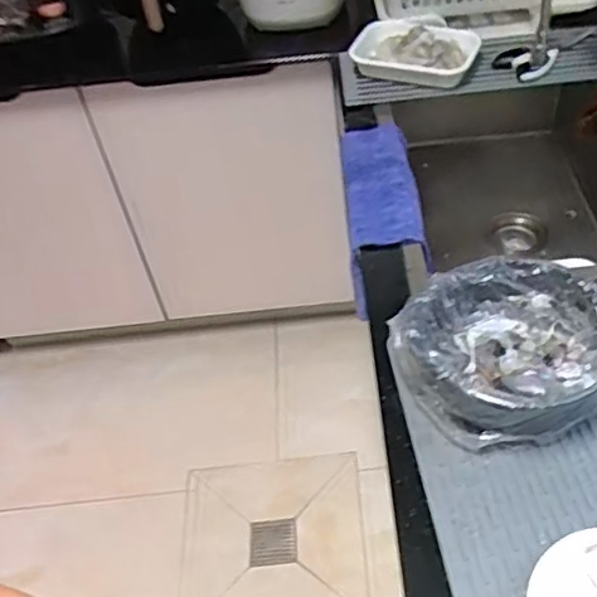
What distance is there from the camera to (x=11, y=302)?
5.820 feet

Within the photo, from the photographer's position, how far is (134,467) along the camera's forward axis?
5.409 ft

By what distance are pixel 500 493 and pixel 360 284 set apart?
1.275 ft

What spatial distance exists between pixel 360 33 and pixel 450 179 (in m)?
0.313

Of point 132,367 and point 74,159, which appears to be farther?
point 132,367

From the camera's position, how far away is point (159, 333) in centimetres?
189.0

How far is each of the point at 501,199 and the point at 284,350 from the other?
71.6 cm

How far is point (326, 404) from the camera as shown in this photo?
66.23 inches

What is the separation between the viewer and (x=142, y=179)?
1.611 meters

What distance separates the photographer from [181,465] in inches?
64.29

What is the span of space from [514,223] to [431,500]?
700 millimetres

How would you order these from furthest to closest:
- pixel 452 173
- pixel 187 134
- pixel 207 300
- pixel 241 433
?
pixel 207 300 → pixel 241 433 → pixel 187 134 → pixel 452 173

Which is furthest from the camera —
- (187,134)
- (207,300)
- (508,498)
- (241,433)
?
(207,300)

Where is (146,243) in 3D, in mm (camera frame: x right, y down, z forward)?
(-360, -129, 1742)

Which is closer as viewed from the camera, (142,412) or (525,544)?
(525,544)

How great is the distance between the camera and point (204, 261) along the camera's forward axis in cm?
178.9

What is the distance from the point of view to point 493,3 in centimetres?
128.3

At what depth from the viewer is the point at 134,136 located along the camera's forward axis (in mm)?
1508

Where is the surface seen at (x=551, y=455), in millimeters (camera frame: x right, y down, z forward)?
(255, 158, 691)

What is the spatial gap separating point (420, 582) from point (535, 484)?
0.151m

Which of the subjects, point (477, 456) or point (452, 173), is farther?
point (452, 173)

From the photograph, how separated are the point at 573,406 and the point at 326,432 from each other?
3.341 ft

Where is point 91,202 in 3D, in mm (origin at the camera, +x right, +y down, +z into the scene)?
(-459, -213, 1645)
